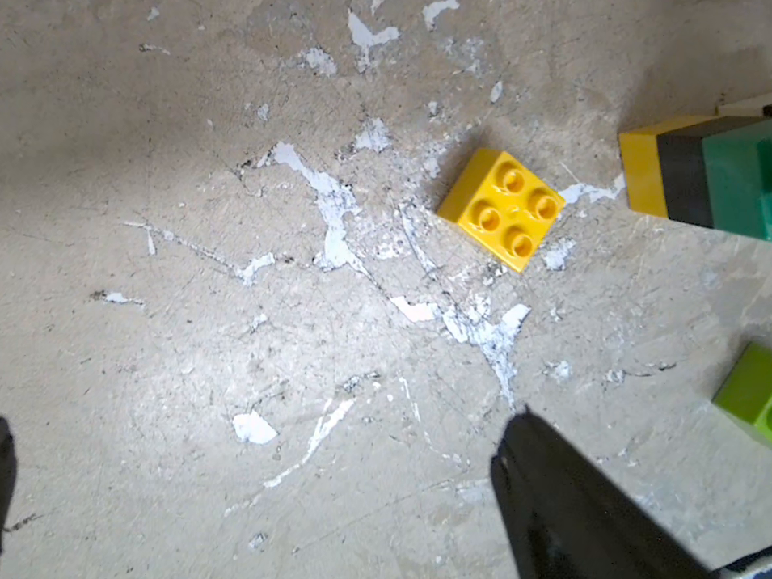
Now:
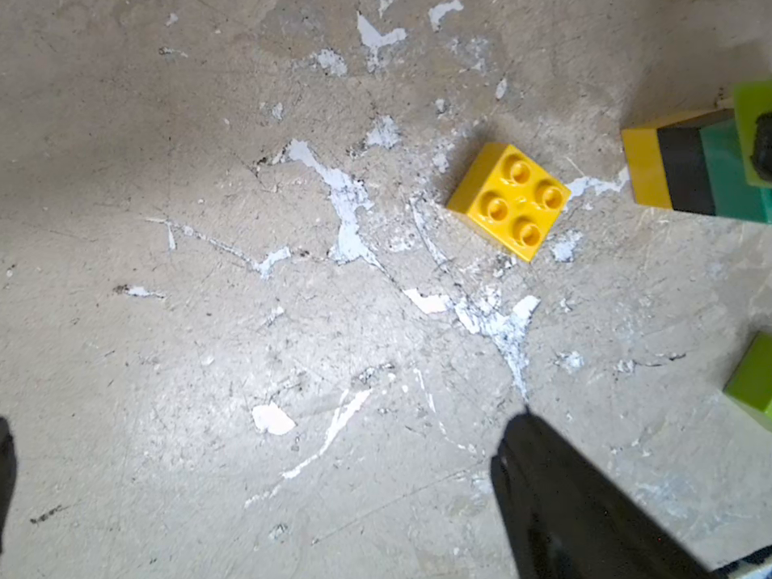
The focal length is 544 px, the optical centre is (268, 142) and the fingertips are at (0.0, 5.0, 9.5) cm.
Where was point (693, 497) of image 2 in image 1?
[678, 507]
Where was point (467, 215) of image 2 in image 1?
[458, 223]
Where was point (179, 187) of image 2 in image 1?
[159, 190]
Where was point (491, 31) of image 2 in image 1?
[488, 31]
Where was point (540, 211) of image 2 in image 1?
[533, 220]
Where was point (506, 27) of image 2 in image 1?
[503, 28]
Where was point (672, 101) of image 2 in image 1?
[671, 106]
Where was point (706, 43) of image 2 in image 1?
[709, 47]
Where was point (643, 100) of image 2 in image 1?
[641, 105]
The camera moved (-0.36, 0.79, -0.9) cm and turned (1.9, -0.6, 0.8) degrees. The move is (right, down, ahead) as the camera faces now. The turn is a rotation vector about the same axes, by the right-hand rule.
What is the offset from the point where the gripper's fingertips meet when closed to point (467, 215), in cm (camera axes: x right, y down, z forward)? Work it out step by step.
In image 1: (458, 223)
Lens distortion: small
With the camera's turn undone = (458, 223) rotated by (-1.9, 0.6, -0.8) degrees = (467, 239)
Shift in y = 239 - 215 = 24 px
Pixels from centre = 239 - 142 = 97 px
Depth = (focal length × move down - pixels from centre × move ahead) / shift = (544 × 0.79 - 97 × (-0.9)) / 24 = (429.76 - (-87.3)) / 24 = 517.06 / 24 = 21.5 cm
Right of the camera ≈ 7.9 cm
Down from the camera ≈ 2.7 cm
From the fingertips = (right, down, depth) - fingertips = (7.9, 2.7, 21.5) - (0.0, 5.0, 9.5) = (7.9, -2.3, 12.0) cm
Between the fingers? no
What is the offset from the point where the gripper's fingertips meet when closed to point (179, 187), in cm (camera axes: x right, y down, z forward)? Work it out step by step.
In image 1: (159, 190)
Lens distortion: small
With the camera's turn undone = (159, 190) rotated by (-1.9, 0.6, -0.8) degrees = (165, 210)
Shift in y = 210 - 187 = 23 px
Pixels from centre = 210 - 142 = 68 px
Depth = (focal length × move down - pixels from centre × move ahead) / shift = (544 × 0.79 - 68 × (-0.9)) / 23 = (429.76 - (-61.2)) / 23 = 490.96 / 23 = 21.3 cm
Right of the camera = (x - centre x) × depth / focal length = (179 - 268) × 21.3 / 544 = -3.5 cm
Down from the camera = (y - centre y) × depth / focal length = (187 - 142) × 21.3 / 544 = 1.8 cm
From the fingertips = (right, down, depth) - fingertips = (-3.5, 1.8, 21.3) - (0.0, 5.0, 9.5) = (-3.5, -3.2, 11.8) cm
Between the fingers? no
